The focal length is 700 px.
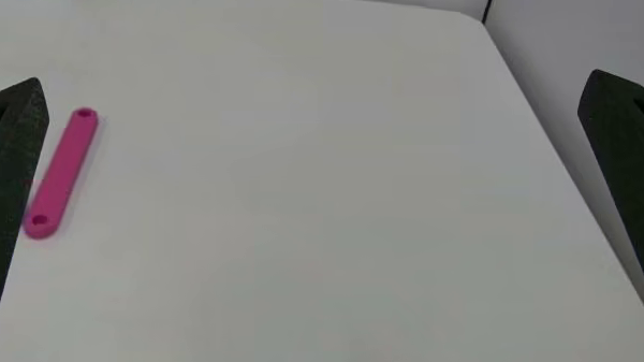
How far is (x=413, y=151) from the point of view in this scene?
1.685 feet

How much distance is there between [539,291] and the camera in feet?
1.36

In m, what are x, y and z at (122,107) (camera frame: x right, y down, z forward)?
(-0.146, -0.053, 0.498)

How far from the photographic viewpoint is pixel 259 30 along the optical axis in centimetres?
63.7

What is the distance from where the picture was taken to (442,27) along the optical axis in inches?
27.83

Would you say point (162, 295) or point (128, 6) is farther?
point (128, 6)

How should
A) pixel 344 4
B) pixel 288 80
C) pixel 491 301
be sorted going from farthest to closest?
1. pixel 344 4
2. pixel 288 80
3. pixel 491 301

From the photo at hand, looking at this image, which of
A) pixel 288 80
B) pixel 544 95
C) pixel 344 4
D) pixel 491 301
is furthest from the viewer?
pixel 344 4

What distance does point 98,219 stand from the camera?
397mm

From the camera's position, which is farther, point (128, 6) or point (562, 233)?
point (128, 6)

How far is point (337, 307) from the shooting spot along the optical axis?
1.233 feet

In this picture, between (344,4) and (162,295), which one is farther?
(344,4)

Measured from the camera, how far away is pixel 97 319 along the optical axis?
0.34 m

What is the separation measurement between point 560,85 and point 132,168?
0.36m

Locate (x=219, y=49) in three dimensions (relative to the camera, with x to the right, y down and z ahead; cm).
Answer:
(-8.9, -11.3, 59.3)

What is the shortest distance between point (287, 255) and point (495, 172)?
0.609 ft

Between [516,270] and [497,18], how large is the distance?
373mm

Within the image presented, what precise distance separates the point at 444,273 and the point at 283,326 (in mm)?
106

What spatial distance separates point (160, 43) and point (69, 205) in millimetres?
227

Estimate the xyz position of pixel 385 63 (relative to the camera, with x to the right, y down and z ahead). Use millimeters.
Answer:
(55, -104, 621)

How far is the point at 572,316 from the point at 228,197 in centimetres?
20.8

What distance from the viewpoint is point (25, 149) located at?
0.11m

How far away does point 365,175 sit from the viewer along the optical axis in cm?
48.0
